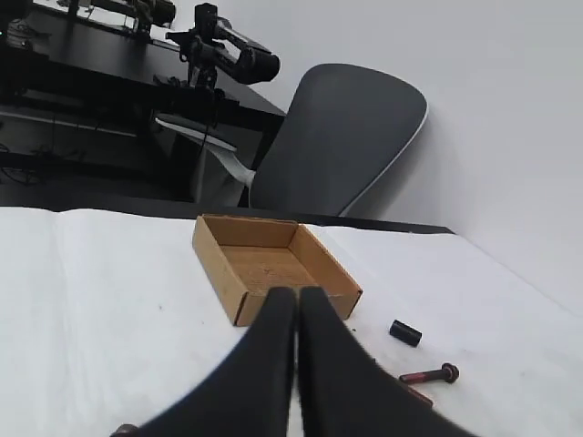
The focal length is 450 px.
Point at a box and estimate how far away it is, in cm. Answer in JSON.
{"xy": [218, 265], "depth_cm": 48.1}
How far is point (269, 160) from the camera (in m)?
1.336
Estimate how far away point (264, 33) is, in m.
1.713
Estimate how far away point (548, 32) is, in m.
0.837
